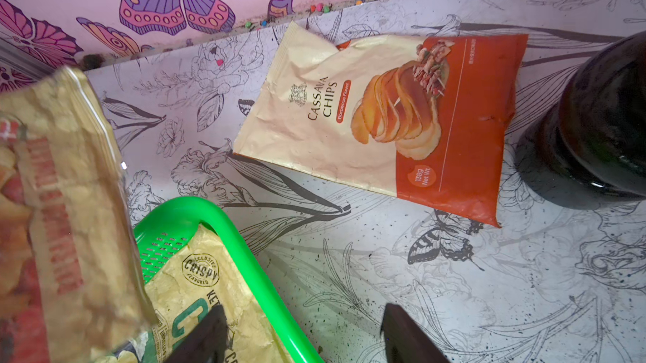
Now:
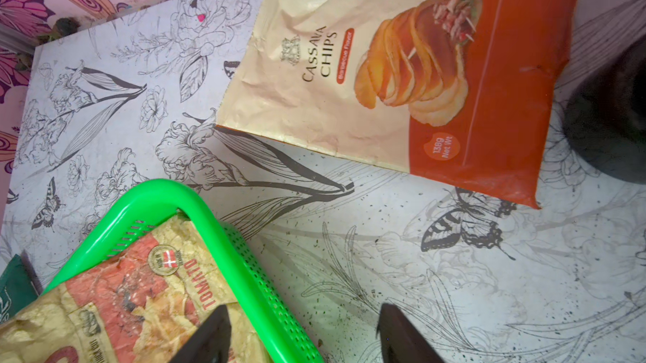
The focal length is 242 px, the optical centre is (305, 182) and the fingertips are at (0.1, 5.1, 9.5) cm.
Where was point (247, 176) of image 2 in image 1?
[256, 198]
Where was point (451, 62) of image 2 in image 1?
[428, 111]
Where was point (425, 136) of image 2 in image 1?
[408, 167]
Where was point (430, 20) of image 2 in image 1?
[410, 78]
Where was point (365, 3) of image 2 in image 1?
[359, 61]
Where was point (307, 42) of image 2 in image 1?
[312, 88]
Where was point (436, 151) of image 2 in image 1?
[418, 179]
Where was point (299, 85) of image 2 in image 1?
[305, 122]
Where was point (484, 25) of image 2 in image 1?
[451, 84]
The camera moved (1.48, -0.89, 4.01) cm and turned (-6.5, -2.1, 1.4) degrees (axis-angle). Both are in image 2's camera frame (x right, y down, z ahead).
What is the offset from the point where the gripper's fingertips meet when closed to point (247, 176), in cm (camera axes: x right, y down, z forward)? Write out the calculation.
Match in image 1: (256, 198)
Lens distortion: small
Corrected for the turn = (256, 198) rotated by (6.5, 2.1, -1.4) degrees = (265, 172)
Parallax in x = 265 - 247 = 18 px
Pixels from centre = 265 - 305 = -40 px
Depth = (focal length * move right - pixels from centre * move ahead) / parallax = (242 * 1.48 - (-40) * 4.01) / 18 = (358.16 - (-160.4)) / 18 = 518.56 / 18 = 28.8 cm
Right of the camera = (x - centre x) * depth / focal length = (247 - 305) * 28.8 / 242 = -6.9 cm
Down from the camera = (y - centre y) * depth / focal length = (176 - 182) * 28.8 / 242 = -0.7 cm
From the fingertips = (right, down, depth) - fingertips = (-6.9, -0.7, 28.8) - (0.1, 5.1, 9.5) = (-7.0, -5.8, 19.3) cm
Between the fingers? no
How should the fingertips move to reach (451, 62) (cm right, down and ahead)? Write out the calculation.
Match in image 1: (428, 111)
Lens distortion: small, but non-square pixels can throw off triangulation
Depth by eye: about 20.4 cm
Right of the camera: about 12.4 cm
Down from the camera: about -9.5 cm
From the fingertips = (right, down, depth) - fingertips = (12.4, -9.5, 20.4) - (0.1, 5.1, 9.5) = (12.3, -14.6, 10.9) cm
Between the fingers? no
